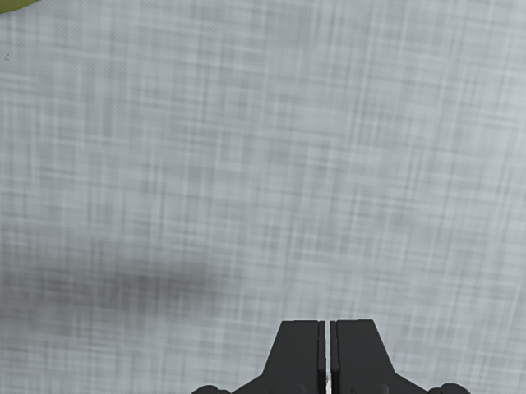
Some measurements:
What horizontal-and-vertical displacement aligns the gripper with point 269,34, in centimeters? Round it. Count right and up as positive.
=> (-2, +8)
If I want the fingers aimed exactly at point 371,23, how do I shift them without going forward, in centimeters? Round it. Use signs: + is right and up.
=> (+1, +9)
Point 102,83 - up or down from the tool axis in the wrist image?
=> up
